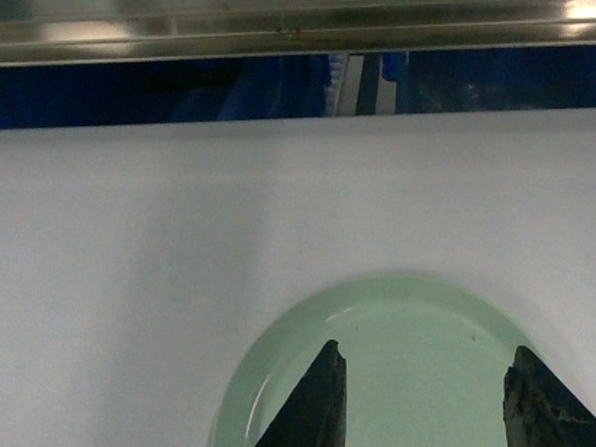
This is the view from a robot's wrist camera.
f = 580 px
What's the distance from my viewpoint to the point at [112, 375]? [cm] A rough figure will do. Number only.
36

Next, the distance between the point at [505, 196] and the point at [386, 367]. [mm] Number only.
154

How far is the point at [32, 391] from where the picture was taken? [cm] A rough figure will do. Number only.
37

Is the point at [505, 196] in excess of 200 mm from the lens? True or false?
true

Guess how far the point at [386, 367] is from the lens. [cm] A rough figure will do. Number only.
33

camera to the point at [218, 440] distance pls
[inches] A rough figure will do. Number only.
13

